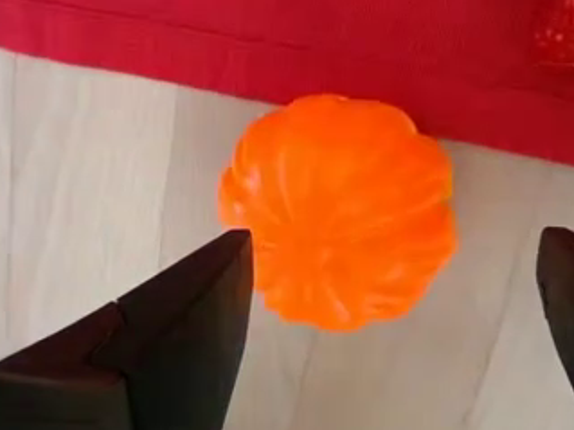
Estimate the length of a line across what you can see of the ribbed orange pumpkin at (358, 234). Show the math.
Actual size ≈ 4.7 cm
Edges: (290, 103), (401, 316)
Size in the image = √((401 - 290)² + (316 - 103)²) = 240 px
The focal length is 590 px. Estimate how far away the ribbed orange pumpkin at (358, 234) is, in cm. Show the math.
Distance from the camera = focal length × actual size / size in the image = 590 × 4.7 / 240 = 11.6 cm
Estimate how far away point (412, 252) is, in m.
0.11
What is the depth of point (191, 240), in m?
0.15
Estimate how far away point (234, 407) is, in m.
0.16
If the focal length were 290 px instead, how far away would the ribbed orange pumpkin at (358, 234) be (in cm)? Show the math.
Distance from the camera = focal length × actual size / size in the image = 290 × 4.7 / 240 = 5.7 cm
